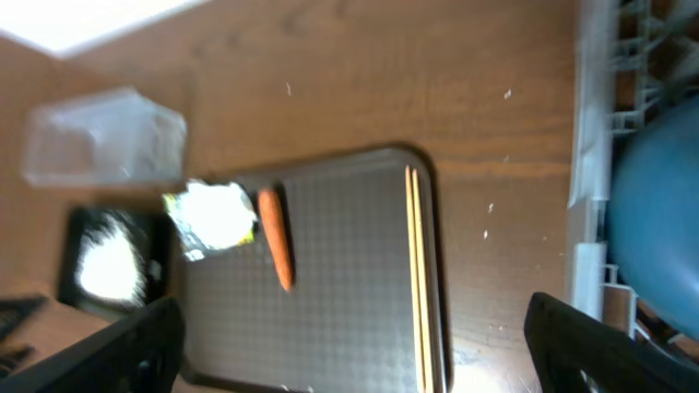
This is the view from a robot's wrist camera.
Ignoring left-right and up-down, how far ahead of the fingers along the approach axis is the black tray near (319, 338)? Answer: 25.1 centimetres.
Which way should I jog the tool to line it up with the carrot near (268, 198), left or right? Answer: Left.
How far should you strafe to line up with the black tray near (319, 338)? Answer: Left: 3.5 centimetres.
Estimate the distance from the fingertips to the thin wooden chopstick near (409, 179). Answer: 32.1 centimetres.
The carrot: how far in front of the fingers, along the direction the hand points? Answer: 34.9 centimetres.
